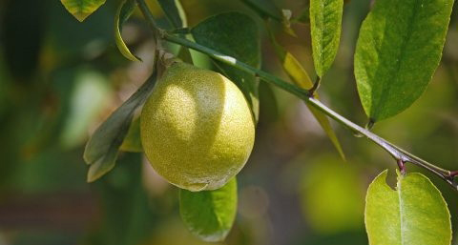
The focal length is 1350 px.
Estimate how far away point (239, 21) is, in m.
0.748
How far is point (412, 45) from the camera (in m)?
0.701
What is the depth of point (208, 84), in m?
0.660
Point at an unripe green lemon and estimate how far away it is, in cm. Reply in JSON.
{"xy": [197, 128], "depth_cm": 64.6}
